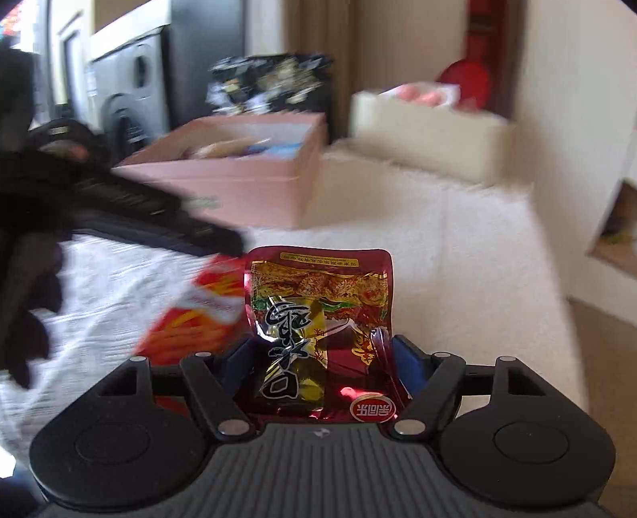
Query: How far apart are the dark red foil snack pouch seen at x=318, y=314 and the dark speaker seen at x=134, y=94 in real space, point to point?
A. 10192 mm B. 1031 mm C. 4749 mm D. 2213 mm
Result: B
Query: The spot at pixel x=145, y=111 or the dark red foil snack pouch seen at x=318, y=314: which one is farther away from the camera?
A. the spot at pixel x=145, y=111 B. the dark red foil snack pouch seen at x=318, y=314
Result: A
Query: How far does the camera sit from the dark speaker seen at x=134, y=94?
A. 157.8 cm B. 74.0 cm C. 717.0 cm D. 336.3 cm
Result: B
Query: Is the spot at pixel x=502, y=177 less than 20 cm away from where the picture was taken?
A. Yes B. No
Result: B
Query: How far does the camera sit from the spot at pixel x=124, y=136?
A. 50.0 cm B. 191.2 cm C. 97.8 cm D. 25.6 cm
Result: C
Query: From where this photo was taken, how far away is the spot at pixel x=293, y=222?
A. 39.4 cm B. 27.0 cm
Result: B
